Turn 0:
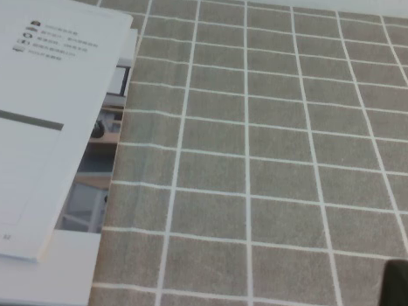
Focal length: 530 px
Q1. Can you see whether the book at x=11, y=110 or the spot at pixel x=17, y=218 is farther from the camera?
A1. the book at x=11, y=110

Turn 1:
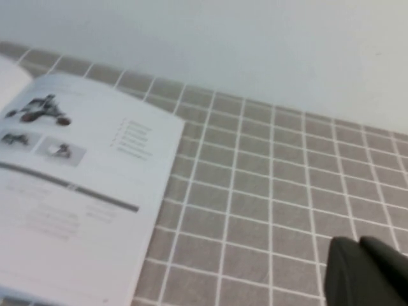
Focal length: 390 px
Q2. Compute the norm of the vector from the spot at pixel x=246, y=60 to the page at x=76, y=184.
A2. 331 mm

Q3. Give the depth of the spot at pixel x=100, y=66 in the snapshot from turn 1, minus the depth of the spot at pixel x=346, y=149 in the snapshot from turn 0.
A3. 211 mm

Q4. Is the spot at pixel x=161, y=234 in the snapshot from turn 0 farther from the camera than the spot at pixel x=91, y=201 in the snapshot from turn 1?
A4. no

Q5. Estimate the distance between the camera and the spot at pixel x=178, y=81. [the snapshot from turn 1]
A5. 619 mm

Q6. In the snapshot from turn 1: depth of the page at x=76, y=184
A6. 382 mm

